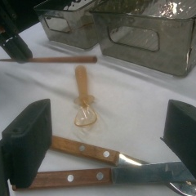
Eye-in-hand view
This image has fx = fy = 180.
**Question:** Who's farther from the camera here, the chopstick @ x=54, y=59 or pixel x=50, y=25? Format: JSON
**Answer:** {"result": "pixel x=50, y=25"}

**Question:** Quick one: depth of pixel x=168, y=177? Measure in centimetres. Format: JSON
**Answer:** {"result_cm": 14.4}

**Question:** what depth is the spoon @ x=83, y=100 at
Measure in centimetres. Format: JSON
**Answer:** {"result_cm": 24.5}

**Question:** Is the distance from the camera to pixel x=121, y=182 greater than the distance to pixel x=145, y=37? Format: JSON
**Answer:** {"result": false}

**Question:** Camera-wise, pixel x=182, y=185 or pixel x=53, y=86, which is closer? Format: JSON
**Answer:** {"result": "pixel x=182, y=185"}

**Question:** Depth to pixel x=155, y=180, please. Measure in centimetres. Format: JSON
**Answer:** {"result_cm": 14.5}

